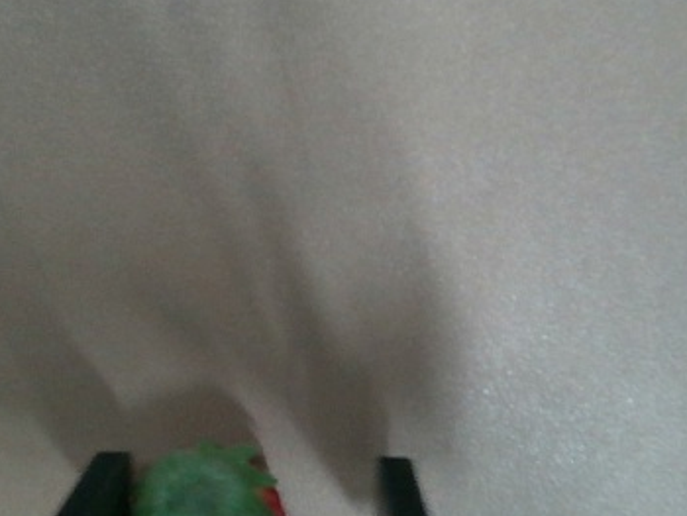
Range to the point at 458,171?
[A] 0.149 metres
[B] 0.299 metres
A
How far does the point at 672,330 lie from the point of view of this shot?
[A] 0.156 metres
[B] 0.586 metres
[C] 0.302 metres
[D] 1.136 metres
A
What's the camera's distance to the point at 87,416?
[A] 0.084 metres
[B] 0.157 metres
B
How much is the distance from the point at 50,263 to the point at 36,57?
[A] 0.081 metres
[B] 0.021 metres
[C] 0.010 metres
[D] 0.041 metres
D
